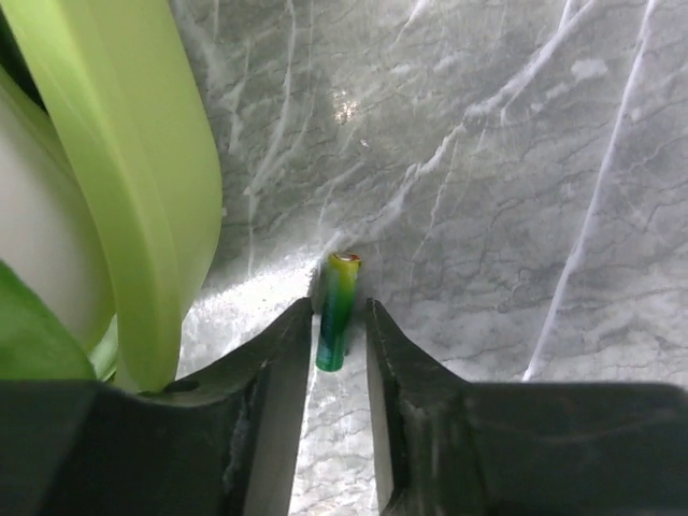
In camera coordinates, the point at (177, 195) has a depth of 0.096 m.
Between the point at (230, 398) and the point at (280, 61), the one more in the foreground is the point at (230, 398).
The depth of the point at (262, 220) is 0.147 m.
